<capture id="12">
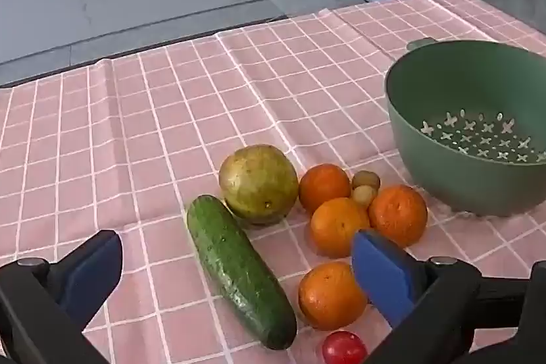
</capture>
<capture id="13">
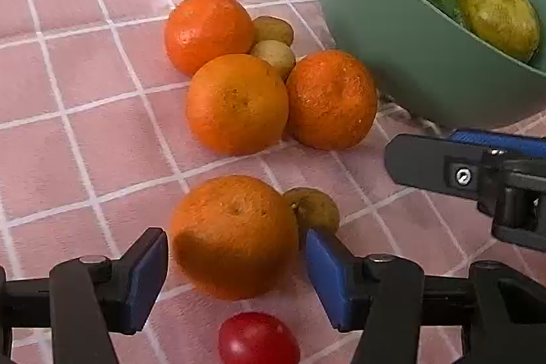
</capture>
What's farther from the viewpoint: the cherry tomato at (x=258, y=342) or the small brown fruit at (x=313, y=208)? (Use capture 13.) Probably the small brown fruit.
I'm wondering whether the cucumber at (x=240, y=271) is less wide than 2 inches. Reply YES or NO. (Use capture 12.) YES
